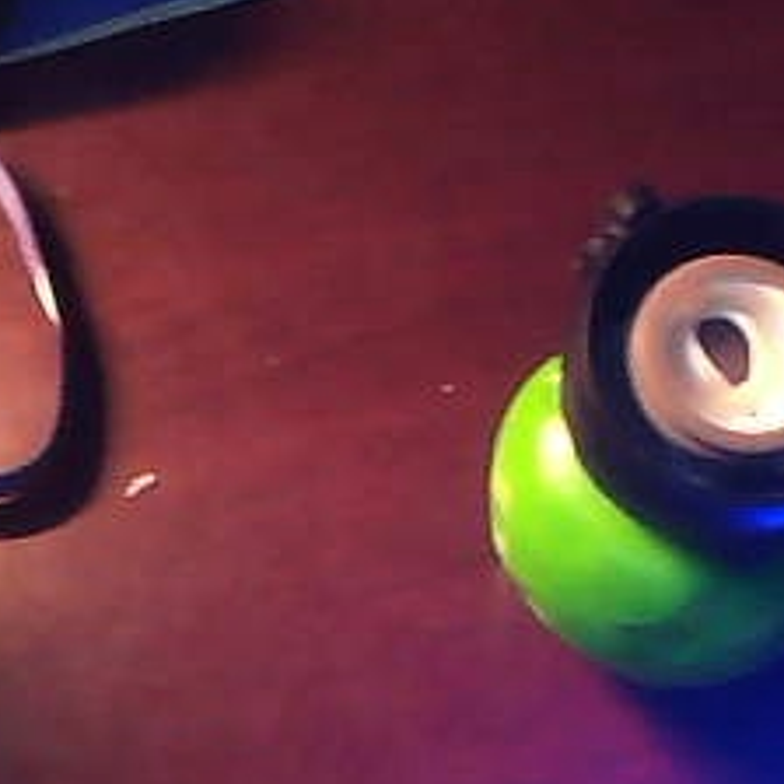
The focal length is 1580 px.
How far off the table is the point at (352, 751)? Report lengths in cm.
0.0 cm
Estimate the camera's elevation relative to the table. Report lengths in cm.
36.8 cm
